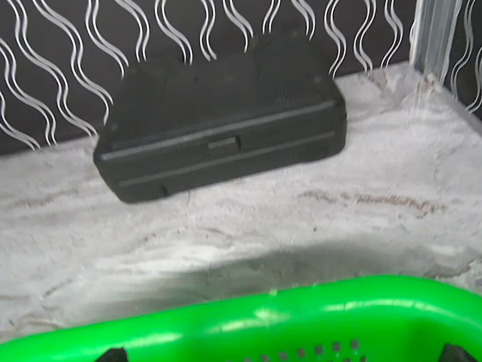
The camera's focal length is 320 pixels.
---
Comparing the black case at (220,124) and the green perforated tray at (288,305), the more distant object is the black case.
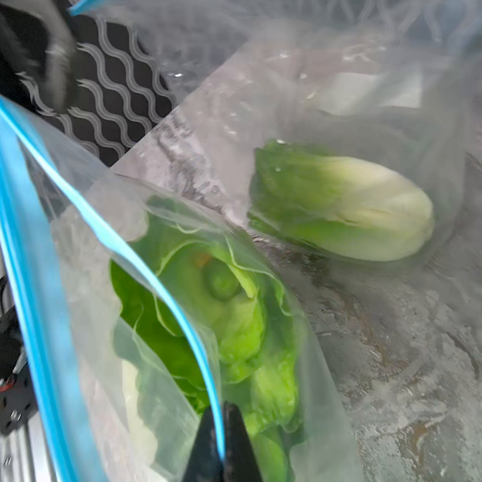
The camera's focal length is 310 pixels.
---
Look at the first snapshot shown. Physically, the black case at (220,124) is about 23 cm in length.
